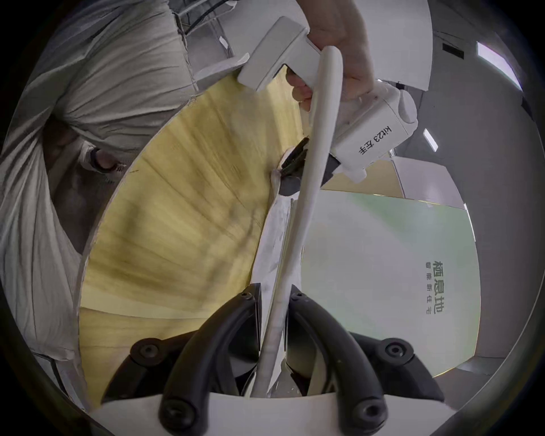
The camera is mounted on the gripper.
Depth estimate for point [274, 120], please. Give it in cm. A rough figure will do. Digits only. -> 26
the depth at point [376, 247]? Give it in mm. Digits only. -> 726
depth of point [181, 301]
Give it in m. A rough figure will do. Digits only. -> 0.09
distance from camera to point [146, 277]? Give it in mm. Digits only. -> 67
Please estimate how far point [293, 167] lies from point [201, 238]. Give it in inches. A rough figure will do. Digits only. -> 6
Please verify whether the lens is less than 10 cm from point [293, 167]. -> No.
